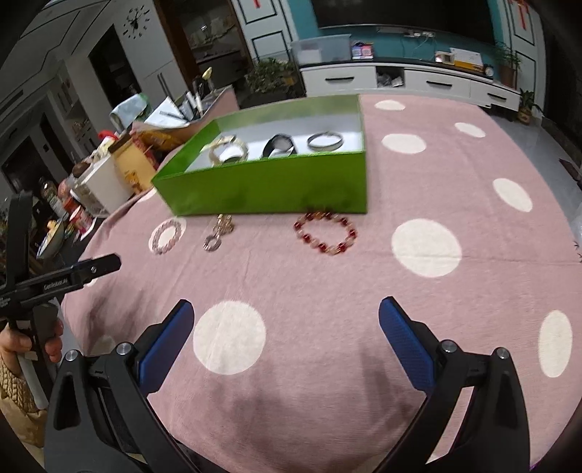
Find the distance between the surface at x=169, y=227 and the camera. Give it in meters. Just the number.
0.31
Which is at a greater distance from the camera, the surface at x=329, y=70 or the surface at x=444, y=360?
surface at x=329, y=70
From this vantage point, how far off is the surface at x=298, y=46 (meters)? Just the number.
1.30
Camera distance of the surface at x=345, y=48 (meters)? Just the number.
1.24
